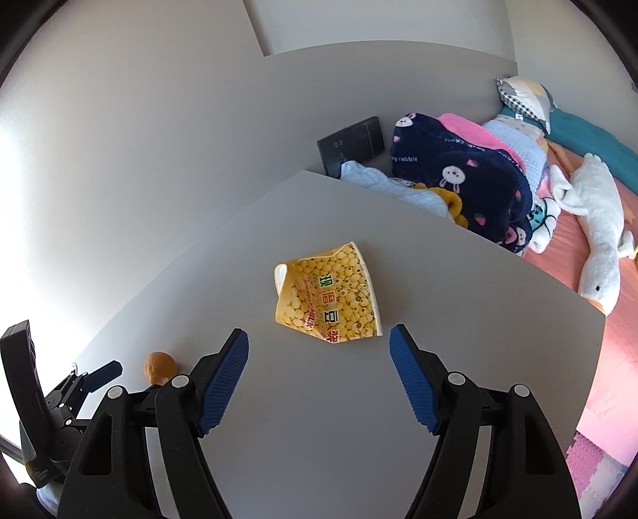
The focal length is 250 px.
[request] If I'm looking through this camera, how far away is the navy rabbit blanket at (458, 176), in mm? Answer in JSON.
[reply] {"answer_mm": 345}
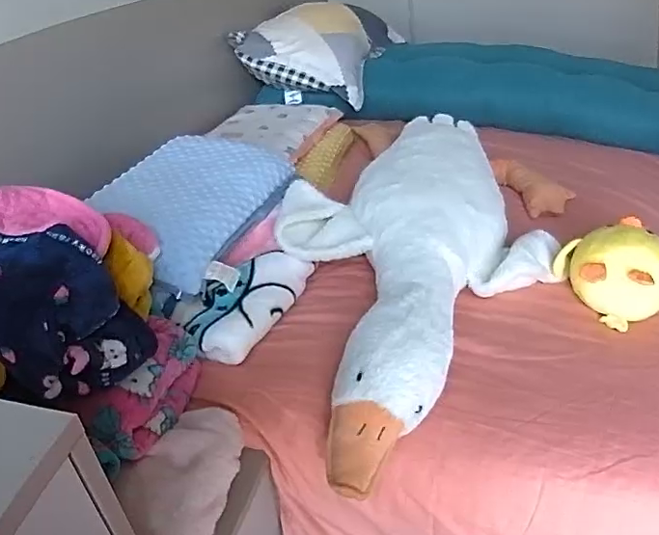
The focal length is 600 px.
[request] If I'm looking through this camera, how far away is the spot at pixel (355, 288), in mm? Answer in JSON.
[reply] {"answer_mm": 952}
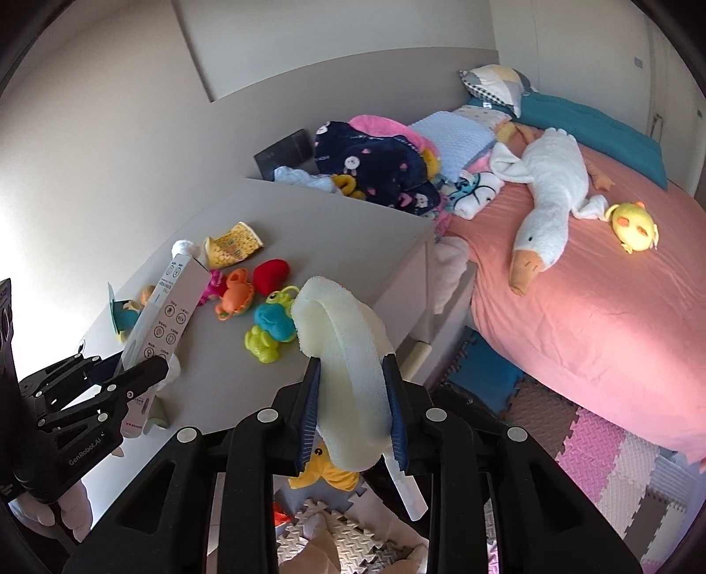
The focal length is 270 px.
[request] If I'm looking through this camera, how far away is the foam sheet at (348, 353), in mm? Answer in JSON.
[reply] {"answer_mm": 111}
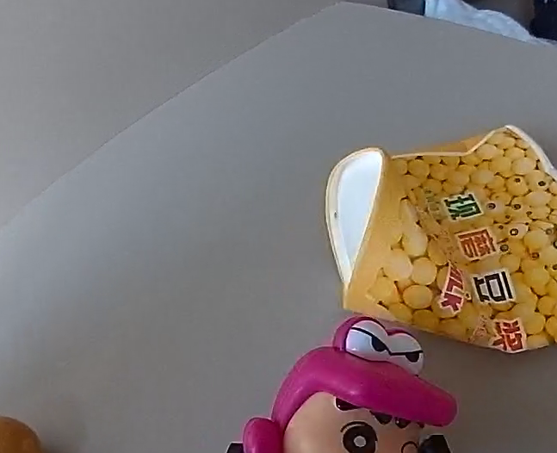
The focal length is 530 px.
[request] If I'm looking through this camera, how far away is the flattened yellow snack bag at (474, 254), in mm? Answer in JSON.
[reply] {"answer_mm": 157}
